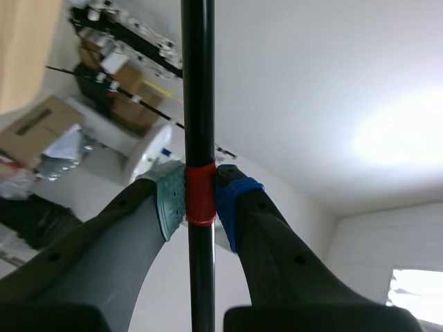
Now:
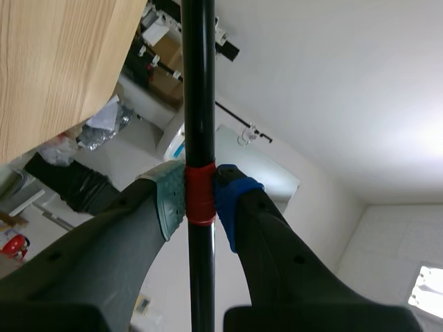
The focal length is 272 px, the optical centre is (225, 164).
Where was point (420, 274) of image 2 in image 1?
[393, 278]
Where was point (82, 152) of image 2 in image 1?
[41, 184]
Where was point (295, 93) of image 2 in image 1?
[255, 111]
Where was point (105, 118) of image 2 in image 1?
[66, 147]
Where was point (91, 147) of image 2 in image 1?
[51, 178]
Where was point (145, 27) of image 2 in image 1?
[104, 56]
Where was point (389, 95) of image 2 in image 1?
[339, 105]
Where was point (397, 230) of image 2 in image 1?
[368, 238]
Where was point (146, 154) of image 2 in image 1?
[112, 183]
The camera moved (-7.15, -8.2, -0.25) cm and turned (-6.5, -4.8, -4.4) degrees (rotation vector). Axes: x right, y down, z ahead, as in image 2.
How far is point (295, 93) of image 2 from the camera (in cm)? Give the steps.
Same point in image 1: (255, 111)
Lens distortion: small
With the camera's turn undone = (255, 111) rotated by (6.5, 4.8, 4.4) degrees = (285, 81)
Disparity in y = 81 - 93 = -12 px
Pixels from centre = 81 - 164 = -83 px
Depth = (focal length × move down - pixels from centre × move ahead) / disparity = (272 × (-8.2) - (-83) × (-0.25)) / (-12) = (-2230.4 - 20.75) / (-12) = -2251.15 / (-12) = 187.6 cm
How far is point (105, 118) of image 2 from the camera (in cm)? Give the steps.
Same point in image 1: (66, 147)
Lens distortion: small
With the camera's turn undone = (66, 147) rotated by (6.5, 4.8, 4.4) degrees = (96, 106)
Disparity in y = 106 - 118 = -12 px
Pixels from centre = 106 - 164 = -58 px
Depth = (focal length × move down - pixels from centre × move ahead) / disparity = (272 × (-8.2) - (-58) × (-0.25)) / (-12) = (-2230.4 - 14.5) / (-12) = -2244.9 / (-12) = 187.1 cm
